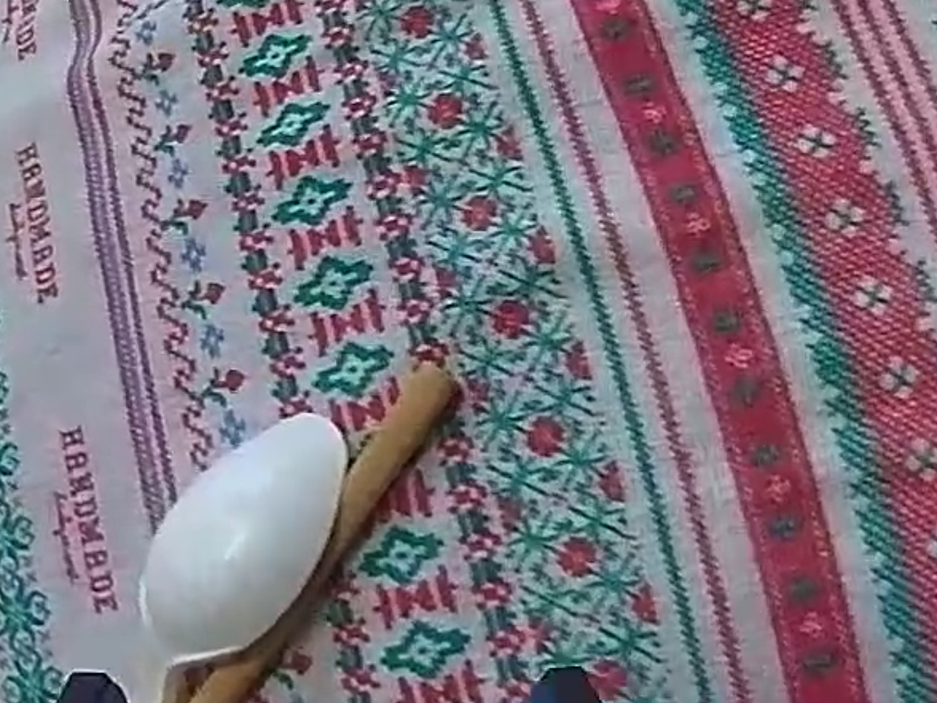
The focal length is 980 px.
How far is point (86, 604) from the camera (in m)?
0.21
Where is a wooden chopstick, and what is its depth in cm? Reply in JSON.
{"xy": [427, 391], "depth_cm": 17.5}
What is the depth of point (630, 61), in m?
0.17
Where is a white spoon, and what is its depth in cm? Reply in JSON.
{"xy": [225, 563], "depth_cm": 17.7}
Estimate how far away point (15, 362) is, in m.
0.22
